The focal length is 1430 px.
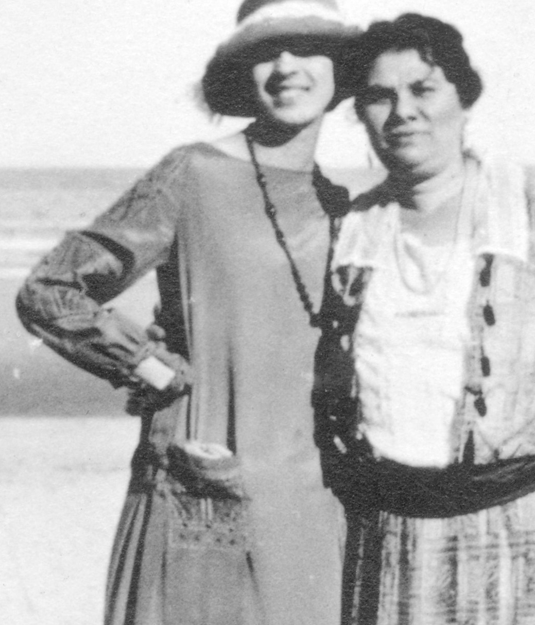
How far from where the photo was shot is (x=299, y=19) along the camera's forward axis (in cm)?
280

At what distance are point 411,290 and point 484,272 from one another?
0.47 ft

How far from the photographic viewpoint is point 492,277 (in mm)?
2705

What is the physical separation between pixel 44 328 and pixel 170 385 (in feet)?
0.89

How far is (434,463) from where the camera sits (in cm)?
269

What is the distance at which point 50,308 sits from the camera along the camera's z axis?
282cm

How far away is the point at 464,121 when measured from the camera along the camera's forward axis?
9.26ft

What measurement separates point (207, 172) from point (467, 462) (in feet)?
2.57

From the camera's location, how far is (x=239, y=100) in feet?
9.80

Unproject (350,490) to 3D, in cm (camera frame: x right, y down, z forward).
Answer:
(17, 36, 290)

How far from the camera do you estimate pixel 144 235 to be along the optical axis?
2903 mm

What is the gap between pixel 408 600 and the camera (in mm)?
2784

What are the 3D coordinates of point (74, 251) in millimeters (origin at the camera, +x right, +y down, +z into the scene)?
(-381, -118, 2873)

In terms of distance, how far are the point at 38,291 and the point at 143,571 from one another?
61 centimetres

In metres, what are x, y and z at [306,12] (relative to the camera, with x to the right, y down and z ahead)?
(0.08, -0.57, 2.81)

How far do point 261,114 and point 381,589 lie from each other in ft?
3.22

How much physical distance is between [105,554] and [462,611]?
432 cm

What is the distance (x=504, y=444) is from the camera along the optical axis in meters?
2.70
